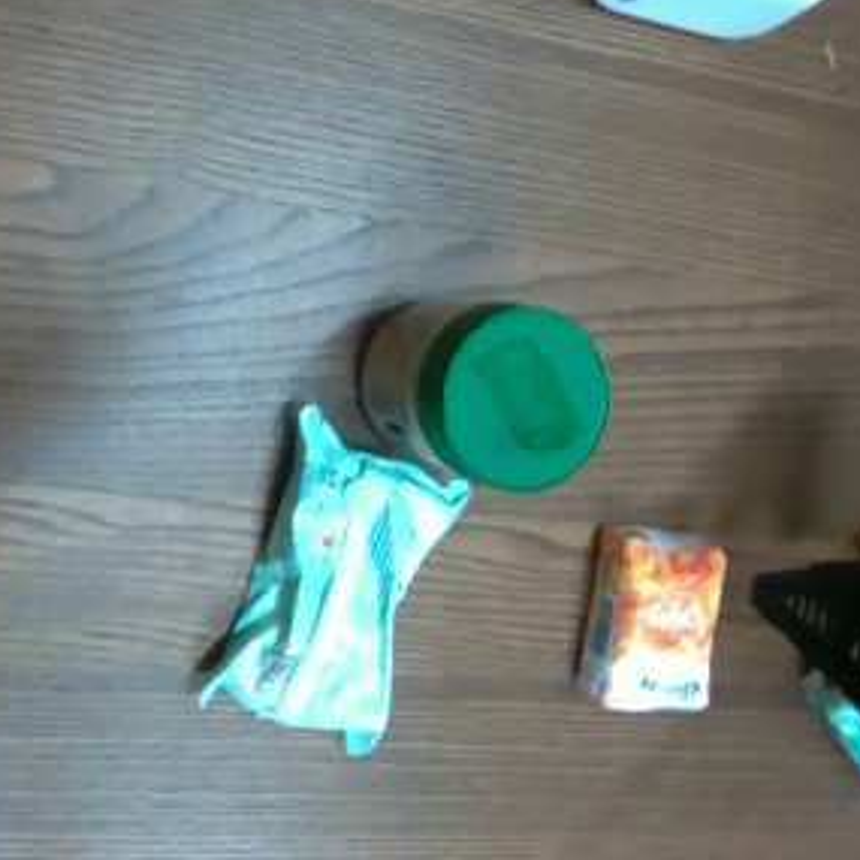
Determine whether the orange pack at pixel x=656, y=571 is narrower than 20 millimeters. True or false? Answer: false
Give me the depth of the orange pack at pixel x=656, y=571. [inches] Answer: Looks like 17 inches.
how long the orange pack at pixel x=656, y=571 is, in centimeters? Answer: I'd put the orange pack at pixel x=656, y=571 at 8 centimeters.
